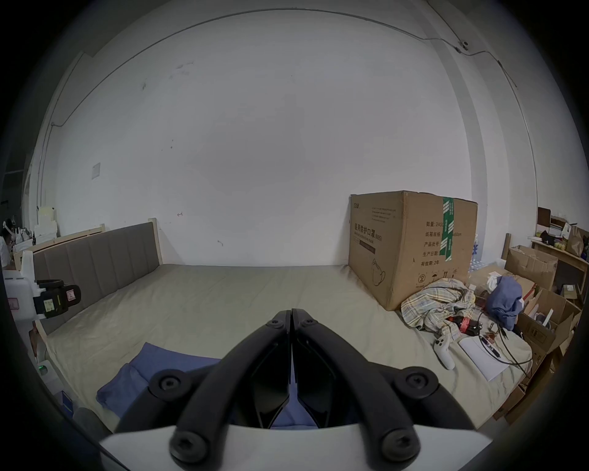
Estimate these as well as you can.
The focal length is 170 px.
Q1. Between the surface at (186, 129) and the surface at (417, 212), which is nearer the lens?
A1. surface at (417, 212)

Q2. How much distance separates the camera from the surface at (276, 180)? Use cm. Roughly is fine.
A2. 111

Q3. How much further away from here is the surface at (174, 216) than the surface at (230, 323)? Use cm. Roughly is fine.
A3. 56

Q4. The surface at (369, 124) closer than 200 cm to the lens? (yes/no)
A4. Yes.

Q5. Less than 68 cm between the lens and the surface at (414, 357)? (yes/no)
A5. Yes.

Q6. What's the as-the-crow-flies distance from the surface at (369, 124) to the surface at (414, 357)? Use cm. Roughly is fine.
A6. 137

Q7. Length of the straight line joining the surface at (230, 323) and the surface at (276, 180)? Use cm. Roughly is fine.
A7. 89

